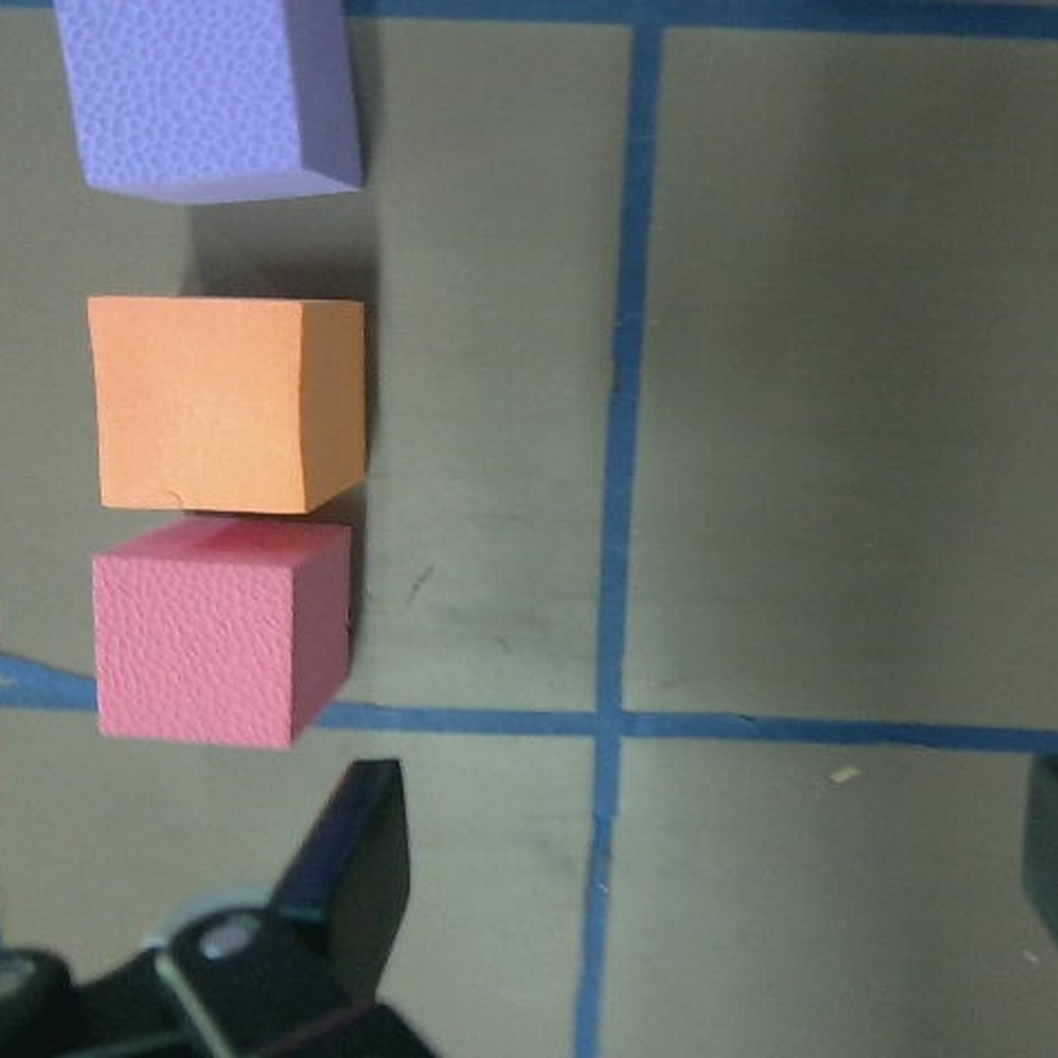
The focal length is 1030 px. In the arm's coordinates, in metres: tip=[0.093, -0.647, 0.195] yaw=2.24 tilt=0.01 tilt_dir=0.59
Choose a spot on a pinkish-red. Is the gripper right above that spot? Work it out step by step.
Pinkish-red: pixel (217, 629)
Where the gripper would land: (686, 509)
Gap right in the picture ~ -0.143 m
Gap up in the picture ~ -0.022 m
Picture right, in the arm's axes = (cos(yaw), sin(yaw)) = (cos(2.24), sin(2.24)) = (-0.620, 0.784)
Picture up, in the arm's axes = (-sin(yaw), cos(yaw)) = (-0.784, -0.620)
Move = gap right * picture right + gap up * picture up = -0.143 * (-0.620, 0.784) + (-0.022) * (-0.784, -0.620) = (0.106, -0.098) m
Target = tip + move = (0.093, -0.647) + (0.106, -0.098) = (0.199, -0.745) m
Length of the move = sqrt(0.106**2 + (-0.098)**2) = 0.144 m
Lined up (within 0.02 m)? 0.144 >= 0.02, so no
